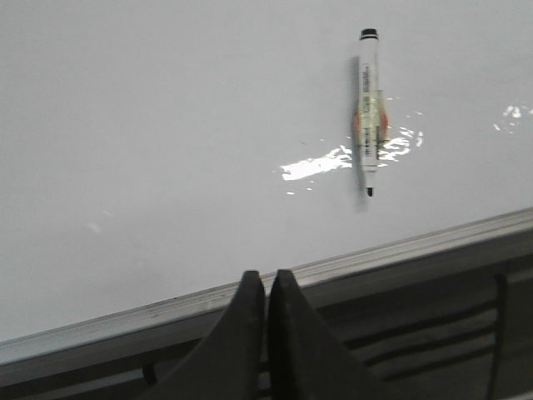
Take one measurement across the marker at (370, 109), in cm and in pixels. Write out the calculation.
Real span ~ 13.9 cm
Opposite edges: (370, 28), (370, 196)
Span in pixels = 196 - 28 = 168 px
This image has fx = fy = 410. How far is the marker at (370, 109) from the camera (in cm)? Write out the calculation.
Distance from the camera = focal length * real span / span in pixels = 410 * 13.9 / 168 = 33.9 cm
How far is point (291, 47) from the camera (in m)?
0.36
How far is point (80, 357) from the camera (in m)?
0.40
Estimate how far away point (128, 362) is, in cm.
42.0
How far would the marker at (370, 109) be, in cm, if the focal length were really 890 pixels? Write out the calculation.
Distance from the camera = focal length * real span / span in pixels = 890 * 13.9 / 168 = 73.6 cm
